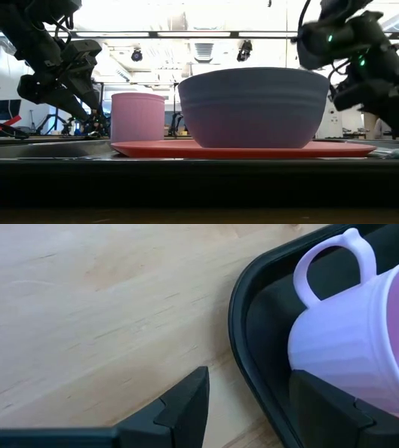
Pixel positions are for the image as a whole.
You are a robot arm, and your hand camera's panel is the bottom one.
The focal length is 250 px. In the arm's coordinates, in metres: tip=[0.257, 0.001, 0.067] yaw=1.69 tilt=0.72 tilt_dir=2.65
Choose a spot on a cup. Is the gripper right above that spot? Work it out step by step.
Cup: at (376, 340)
Where the gripper would land: (200, 382)
Gap right in the picture ≈ 0.056 m
Gap up in the picture ≈ 0.017 m
Picture right, in the arm's axes = (cos(yaw), sin(yaw)) = (cos(1.69), sin(1.69)) = (-0.119, 0.993)
Picture up, in the arm's axes = (-sin(yaw), cos(yaw)) = (-0.993, -0.119)
Move = gap right × picture right + gap up × picture up = 0.056 × (-0.119, 0.993) + 0.017 × (-0.993, -0.119) = (-0.024, 0.054) m
New position = tip + move = (0.257, 0.001) + (-0.024, 0.054) = (0.233, 0.055) m
Distance to move = √((-0.024)² + 0.054²) = 0.059 m
Lined up (within 0.02 m)? 0.059 ≥ 0.02, so no
